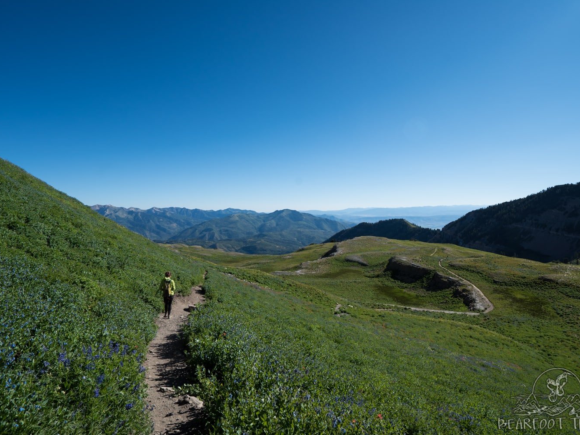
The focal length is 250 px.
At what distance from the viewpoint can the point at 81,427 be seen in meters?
4.52

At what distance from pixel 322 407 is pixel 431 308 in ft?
173

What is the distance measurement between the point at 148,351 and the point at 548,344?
4758cm

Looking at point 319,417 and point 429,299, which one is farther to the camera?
point 429,299

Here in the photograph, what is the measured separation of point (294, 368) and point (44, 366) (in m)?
6.23

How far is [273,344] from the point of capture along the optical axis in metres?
10.4

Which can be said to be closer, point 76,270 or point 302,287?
point 76,270

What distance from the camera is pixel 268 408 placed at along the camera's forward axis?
559 cm

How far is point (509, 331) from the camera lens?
119 feet

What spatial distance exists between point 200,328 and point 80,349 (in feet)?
17.7

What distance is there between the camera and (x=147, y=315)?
12.5m

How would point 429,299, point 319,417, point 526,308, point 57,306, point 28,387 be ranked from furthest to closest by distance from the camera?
point 429,299
point 526,308
point 57,306
point 319,417
point 28,387

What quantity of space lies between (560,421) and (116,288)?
26327 mm

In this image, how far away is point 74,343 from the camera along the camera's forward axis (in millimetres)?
6469

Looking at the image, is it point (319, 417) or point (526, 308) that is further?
point (526, 308)

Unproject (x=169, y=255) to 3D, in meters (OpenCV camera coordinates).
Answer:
(-16.11, 5.26, 34.03)

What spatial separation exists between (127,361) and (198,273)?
25.3m

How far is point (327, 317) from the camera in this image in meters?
29.2

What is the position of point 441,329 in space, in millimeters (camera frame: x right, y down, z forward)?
(20749, 15367, 32714)

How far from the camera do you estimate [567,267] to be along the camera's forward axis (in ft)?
190

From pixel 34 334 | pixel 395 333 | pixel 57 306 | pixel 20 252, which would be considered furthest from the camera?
pixel 395 333

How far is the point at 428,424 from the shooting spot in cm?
881

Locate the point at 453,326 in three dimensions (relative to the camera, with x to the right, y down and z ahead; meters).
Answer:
(24.53, 16.26, 35.64)
